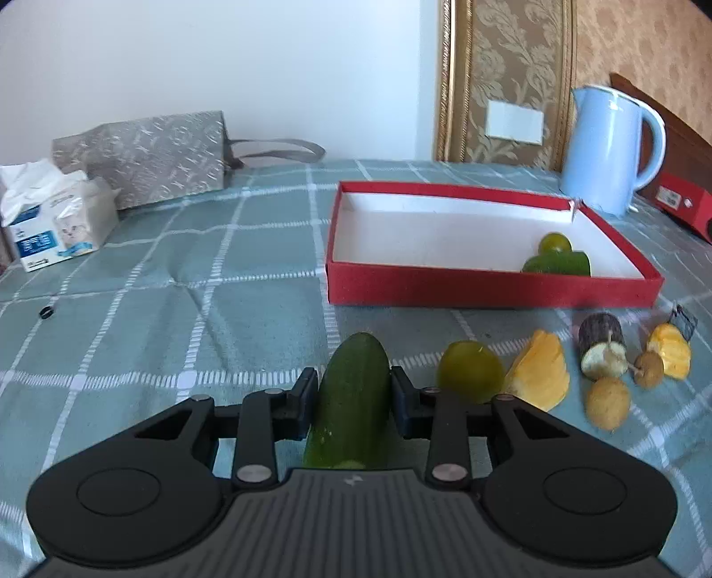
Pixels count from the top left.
| measured depth of point (521, 97) | 24.1 inches |
| point (287, 265) z-depth | 10.7 inches |
| camera-to-point (160, 82) distance | 21.0 inches |
| sensor-to-point (395, 207) distance | 14.4 inches |
| point (286, 176) camera distance | 19.1 inches |
